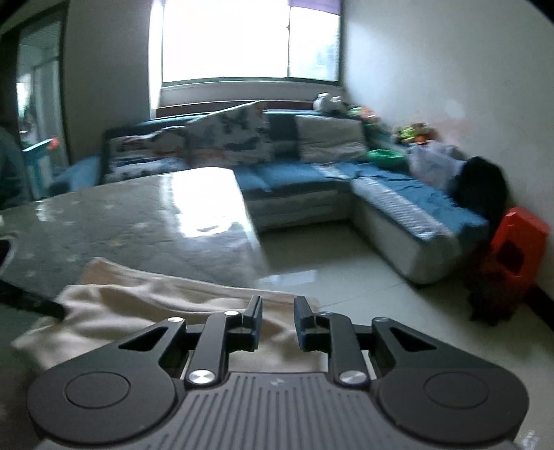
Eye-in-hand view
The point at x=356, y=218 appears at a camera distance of 156 cm.
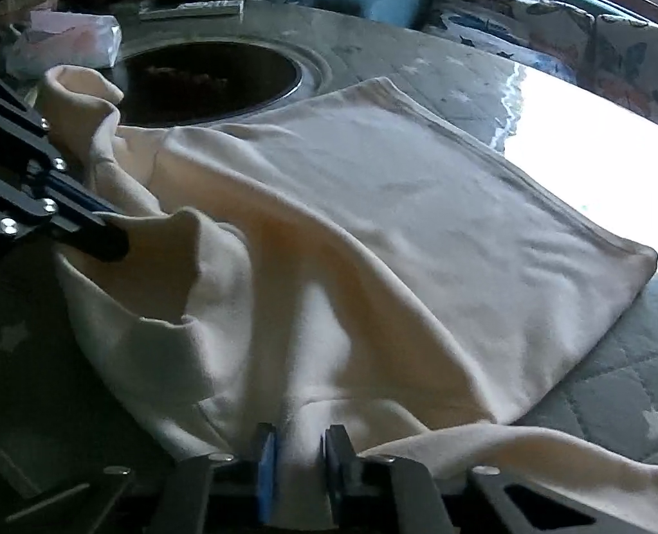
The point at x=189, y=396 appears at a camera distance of 15 cm.
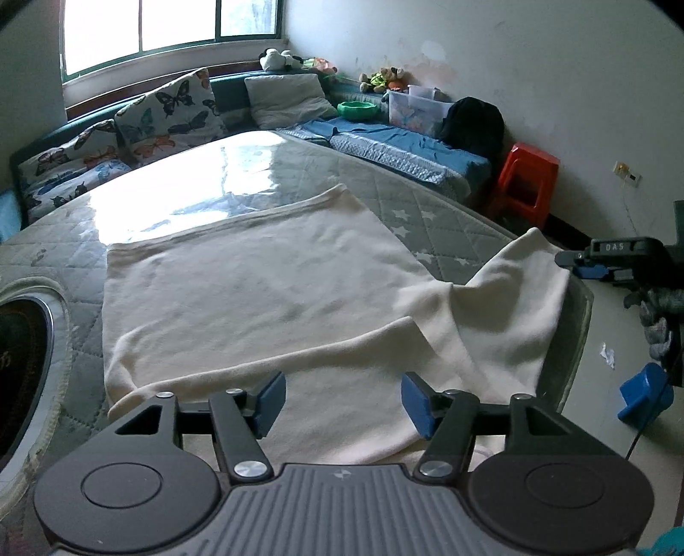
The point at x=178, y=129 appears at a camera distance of 136 cm.
